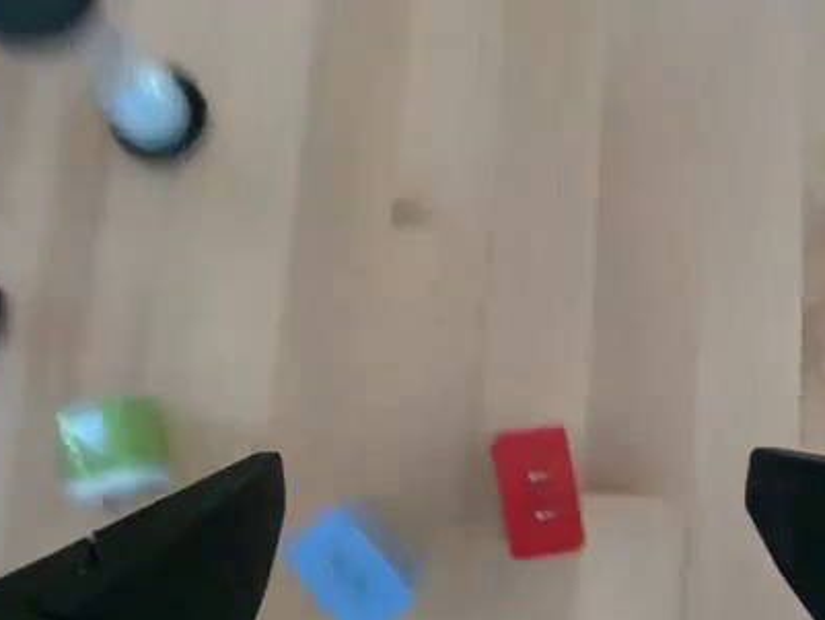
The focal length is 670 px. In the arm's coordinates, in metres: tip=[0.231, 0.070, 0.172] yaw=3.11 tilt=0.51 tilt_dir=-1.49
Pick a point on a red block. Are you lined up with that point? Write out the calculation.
Red block: pixel (531, 452)
Going straight down, the gripper lands at: (514, 468)
Offset right in the image ~ 0.006 m
Offset up in the image ~ 0.006 m
Image right, in the arm's axes = (cos(yaw), sin(yaw)) = (cos(3.11), sin(3.11)) = (-1.000, 0.032)
Image up, in the arm's axes = (-sin(yaw), cos(yaw)) = (-0.032, -1.000)
Move = offset right * image right + offset up * image up = 0.006 * (-1.000, 0.032) + 0.006 * (-0.032, -1.000) = (-0.006, -0.006) m
New position = tip + move = (0.231, 0.070) + (-0.006, -0.006) = (0.225, 0.064) m
Distance to move = sqrt((-0.006)**2 + (-0.006)**2) = 0.008 m
Lined up (within 0.02 m)? 0.008 < 0.02, so yes
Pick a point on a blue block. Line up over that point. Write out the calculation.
Blue block: pixel (338, 557)
Going straight down, the gripper lands at: (514, 468)
Offset right in the image ~ -0.064 m
Offset up in the image ~ -0.031 m
Image right, in the arm's axes = (cos(yaw), sin(yaw)) = (cos(3.11), sin(3.11)) = (-1.000, 0.032)
Image up, in the arm's axes = (-sin(yaw), cos(yaw)) = (-0.032, -1.000)
Move = offset right * image right + offset up * image up = -0.064 * (-1.000, 0.032) + (-0.031) * (-0.032, -1.000) = (0.065, 0.029) m
New position = tip + move = (0.231, 0.070) + (0.065, 0.029) = (0.296, 0.099) m
Distance to move = sqrt(0.065**2 + 0.029**2) = 0.071 m
Lined up before moving (within 0.02 m)? 0.071 >= 0.02, so no
